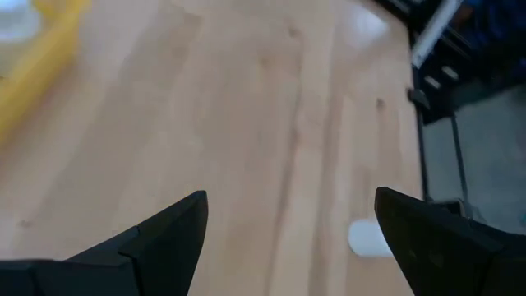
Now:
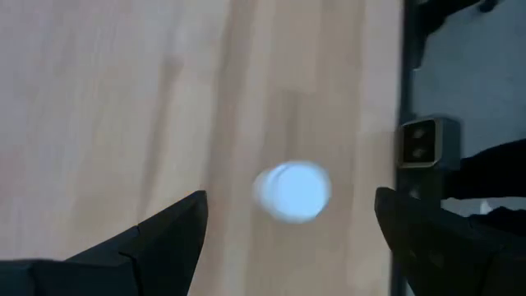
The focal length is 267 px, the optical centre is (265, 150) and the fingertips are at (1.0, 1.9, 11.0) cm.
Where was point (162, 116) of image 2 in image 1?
[289, 169]
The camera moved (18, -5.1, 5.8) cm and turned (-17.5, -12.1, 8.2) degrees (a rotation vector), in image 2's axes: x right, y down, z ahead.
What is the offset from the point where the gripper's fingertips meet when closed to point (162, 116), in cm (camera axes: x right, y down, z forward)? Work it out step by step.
Match in image 1: (289, 169)
Lens distortion: small
Corrected for the turn = (289, 169) rotated by (17.5, 12.1, -8.2) degrees = (346, 77)
Shift in x = 346 - 162 = 184 px
Pixels from centre = 346 - 265 = 81 px
Depth = (focal length * move right - pixels from centre * move ahead) / shift = (267 * 18 - 81 * 5.8) / 184 = (4806 - 469.8) / 184 = 4336.2 / 184 = 23.6 cm
Right of the camera = (x - centre x) * depth / focal length = (162 - 265) * 23.6 / 267 = -9.1 cm
Down from the camera = (y - centre y) * depth / focal length = (116 - 150) * 23.6 / 267 = -3.0 cm
From the fingertips = (right, down, depth) - fingertips = (-9.1, -3.0, 23.6) - (1.0, 1.9, 11.0) = (-10.1, -4.9, 12.6) cm
Between the fingers? no
